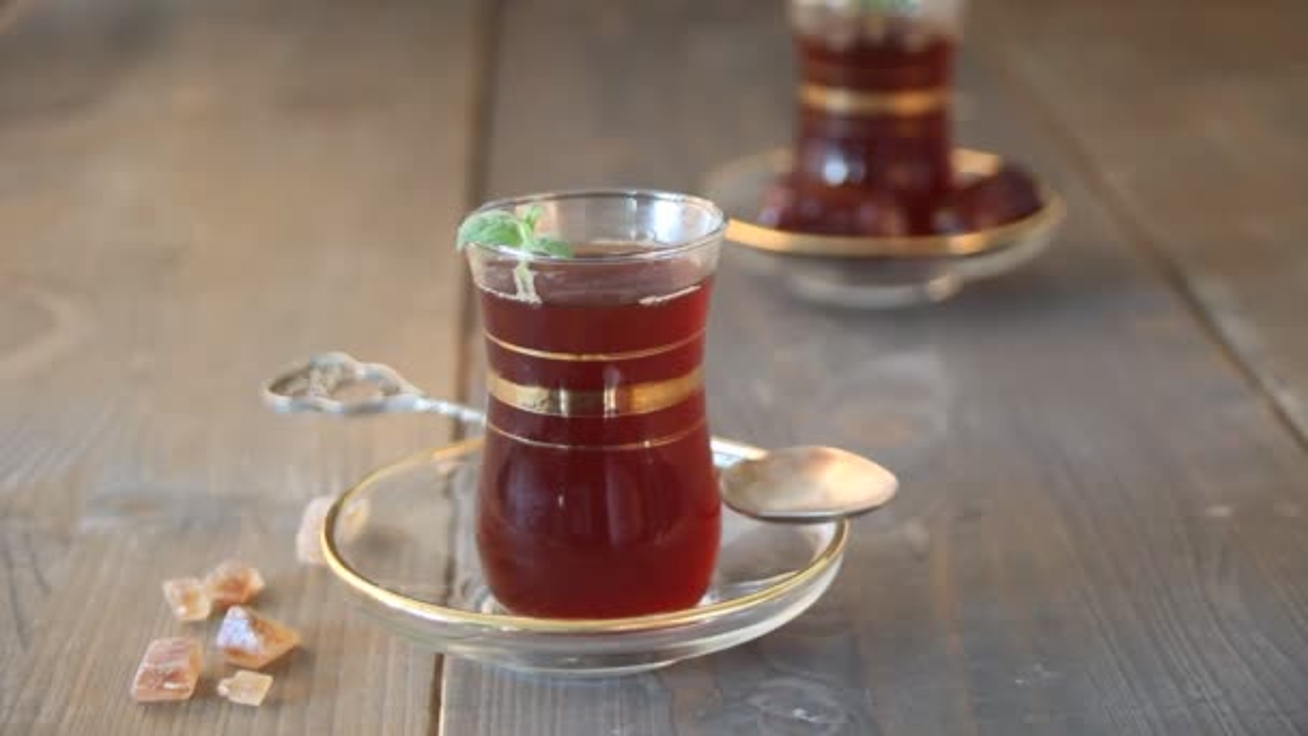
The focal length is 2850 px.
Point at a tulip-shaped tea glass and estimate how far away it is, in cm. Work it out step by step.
Pixel: (594, 403)
Edges: (594, 192), (599, 614)
Span in the image = √((599 − 594)² + (614 − 192)²) = 422 px
Physical span ≈ 8.5 cm
Distance = focal length × physical span / span in the image = 2850 × 8.5 / 422 = 57.4 cm
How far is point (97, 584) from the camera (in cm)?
62.6
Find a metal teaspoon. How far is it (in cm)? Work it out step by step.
Pixel: (741, 483)
Edges: (267, 384), (887, 500)
Span in the image = √((887 − 267)² + (500 − 384)²) = 631 px
Physical span ≈ 13.5 cm
Distance = focal length × physical span / span in the image = 2850 × 13.5 / 631 = 61.0 cm
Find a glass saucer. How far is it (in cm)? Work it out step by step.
Pixel: (465, 620)
Edges: (328, 556), (814, 599)
Span in the image = √((814 − 328)² + (599 − 556)²) = 488 px
Physical span ≈ 10.3 cm
Distance = focal length × physical span / span in the image = 2850 × 10.3 / 488 = 60.2 cm
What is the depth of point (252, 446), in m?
0.716
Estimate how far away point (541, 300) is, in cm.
56.4
